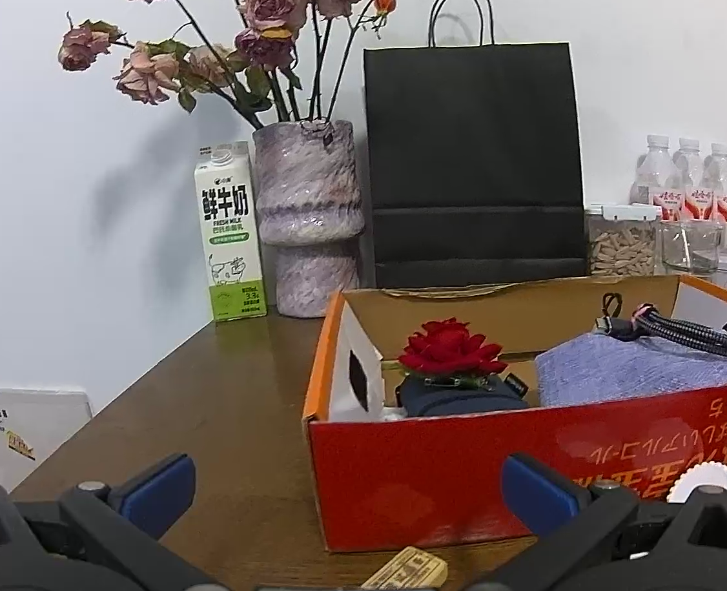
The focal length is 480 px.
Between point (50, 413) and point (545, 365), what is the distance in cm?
94.8

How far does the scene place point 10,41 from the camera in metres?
0.65

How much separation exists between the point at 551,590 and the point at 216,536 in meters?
0.20

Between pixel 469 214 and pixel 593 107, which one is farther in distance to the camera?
pixel 593 107

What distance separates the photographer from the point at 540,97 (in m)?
0.51

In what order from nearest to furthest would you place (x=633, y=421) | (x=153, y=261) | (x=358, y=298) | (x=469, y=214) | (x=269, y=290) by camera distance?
(x=633, y=421), (x=358, y=298), (x=469, y=214), (x=269, y=290), (x=153, y=261)

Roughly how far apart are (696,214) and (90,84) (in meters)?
0.97

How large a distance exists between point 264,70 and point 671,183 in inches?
22.04

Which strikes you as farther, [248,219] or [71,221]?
[71,221]

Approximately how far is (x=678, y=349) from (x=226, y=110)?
2.135ft

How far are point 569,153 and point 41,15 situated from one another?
3.018 feet

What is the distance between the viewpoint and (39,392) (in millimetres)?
815

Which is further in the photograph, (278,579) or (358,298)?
(358,298)

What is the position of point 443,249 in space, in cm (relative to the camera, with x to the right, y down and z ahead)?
(9.4, -5.5, 56.4)

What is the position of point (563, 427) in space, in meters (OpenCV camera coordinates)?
(0.080, 0.051, 0.175)

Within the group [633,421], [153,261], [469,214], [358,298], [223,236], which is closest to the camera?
[633,421]

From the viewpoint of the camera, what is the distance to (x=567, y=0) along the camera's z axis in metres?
0.57

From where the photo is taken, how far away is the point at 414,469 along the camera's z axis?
181 millimetres

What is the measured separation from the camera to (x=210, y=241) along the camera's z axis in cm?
60.1

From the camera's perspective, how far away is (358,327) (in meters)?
0.39

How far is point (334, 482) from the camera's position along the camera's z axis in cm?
18.4

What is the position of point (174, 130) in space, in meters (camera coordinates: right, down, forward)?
(-0.289, -0.260, 0.676)

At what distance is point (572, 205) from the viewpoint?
0.53 m
